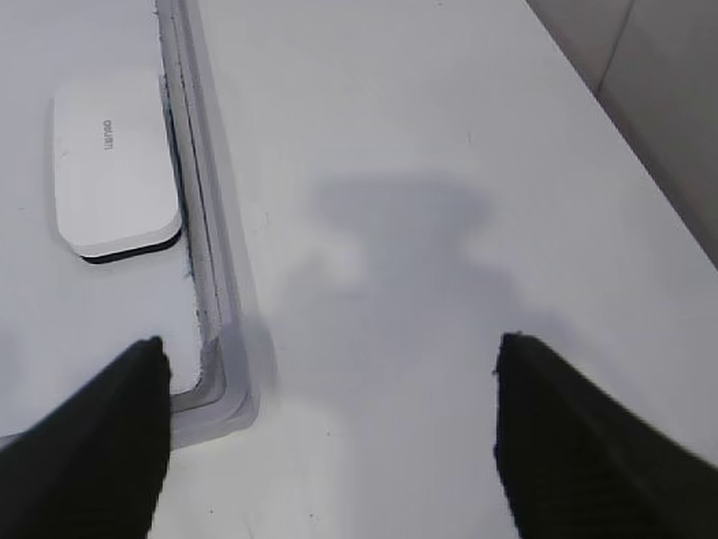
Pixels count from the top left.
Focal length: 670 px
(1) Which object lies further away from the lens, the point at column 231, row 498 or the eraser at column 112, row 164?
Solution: The eraser at column 112, row 164.
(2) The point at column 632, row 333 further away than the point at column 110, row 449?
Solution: Yes.
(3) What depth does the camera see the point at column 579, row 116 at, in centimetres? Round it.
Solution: 43 centimeters.
